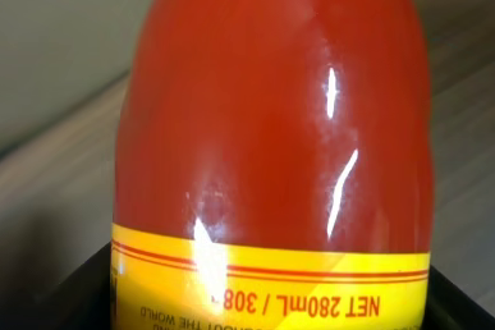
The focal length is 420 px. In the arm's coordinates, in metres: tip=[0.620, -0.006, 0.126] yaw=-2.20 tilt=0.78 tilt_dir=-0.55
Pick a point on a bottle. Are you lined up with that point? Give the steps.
Bottle: at (273, 214)
Going straight down, the gripper lands at: (258, 256)
Error right in the picture: about 0.005 m
Error up in the picture: about 0.006 m
Picture right, in the arm's axes = (cos(yaw), sin(yaw)) = (cos(-2.20), sin(-2.20)) = (-0.589, -0.808)
Picture up, in the arm's axes = (-sin(yaw), cos(yaw)) = (0.808, -0.589)
Move = error right * picture right + error up * picture up = 0.005 * (-0.589, -0.808) + 0.006 * (0.808, -0.589) = (0.002, -0.008) m
Goal = tip + move = (0.620, -0.006) + (0.002, -0.008) = (0.622, -0.014) m
Distance to move = sqrt(0.002^2 + (-0.008)^2) = 0.008 m
Lined up (within 0.02 m)? 0.008 < 0.02, so yes
